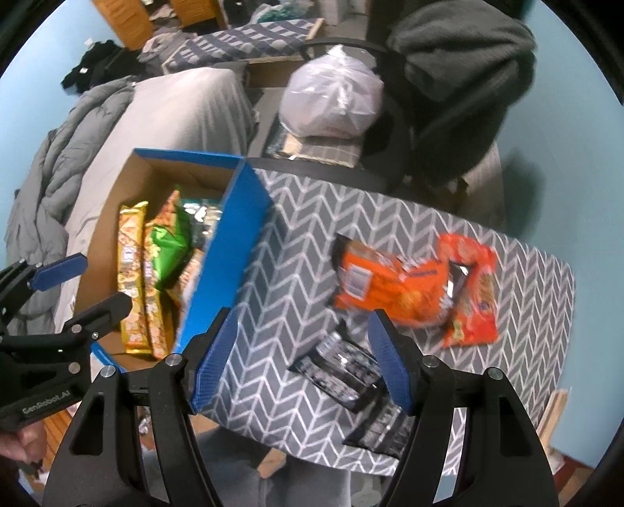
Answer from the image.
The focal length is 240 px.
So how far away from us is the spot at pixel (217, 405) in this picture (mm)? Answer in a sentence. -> Along the camera's viewing axis, the spot at pixel (217, 405) is 278 millimetres out.
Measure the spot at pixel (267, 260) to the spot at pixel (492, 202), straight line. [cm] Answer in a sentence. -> As the crow flies, the spot at pixel (267, 260) to the spot at pixel (492, 202) is 77.9 centimetres.
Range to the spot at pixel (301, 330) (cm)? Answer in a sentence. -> The spot at pixel (301, 330) appears at a camera distance of 29.1 centimetres.
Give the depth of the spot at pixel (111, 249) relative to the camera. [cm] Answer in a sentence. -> Looking through the camera, the spot at pixel (111, 249) is about 29.6 centimetres away.
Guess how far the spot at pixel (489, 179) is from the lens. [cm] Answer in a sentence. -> The range from the camera to the spot at pixel (489, 179) is 64.8 centimetres.
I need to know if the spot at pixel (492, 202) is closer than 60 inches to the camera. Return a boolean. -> true
